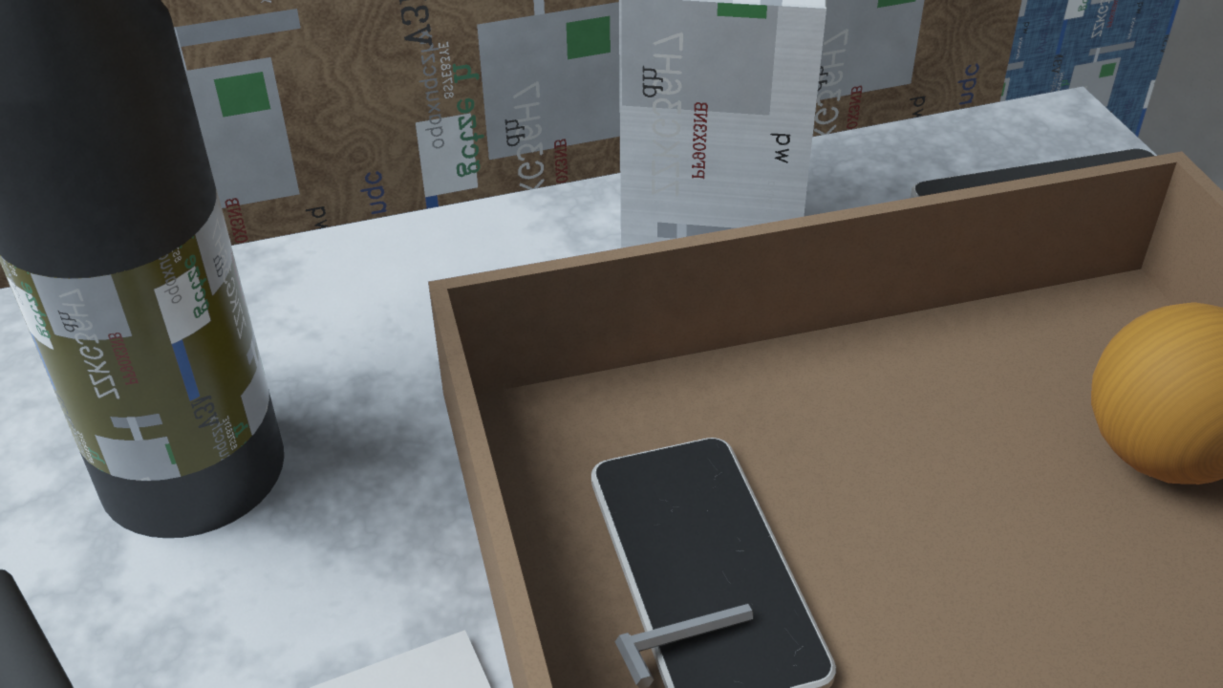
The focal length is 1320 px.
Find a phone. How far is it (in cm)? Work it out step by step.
Position in the image: (709, 566)
Edges: (635, 603), (781, 550)
Span in pixels = sqrt((781 - 635)^2 + (603 - 550)^2) = 155 px
Real span: about 7.0 cm
Depth = focal length * real span / span in pixels = 1320 * 7.0 / 155 = 59.6 cm
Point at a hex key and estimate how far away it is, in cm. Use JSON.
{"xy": [674, 634], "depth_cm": 54.1}
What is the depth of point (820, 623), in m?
0.564
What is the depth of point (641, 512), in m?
0.600
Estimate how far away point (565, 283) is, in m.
0.635
